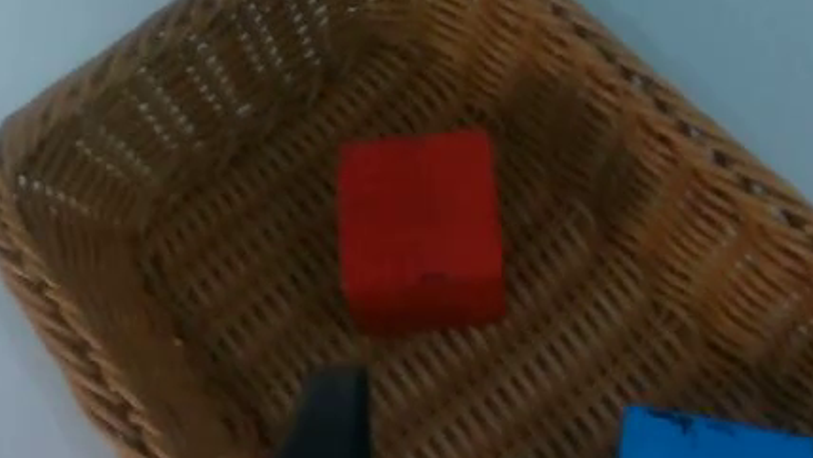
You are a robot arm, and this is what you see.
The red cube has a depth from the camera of 13.6 inches.
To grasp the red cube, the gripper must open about 1.9 inches.
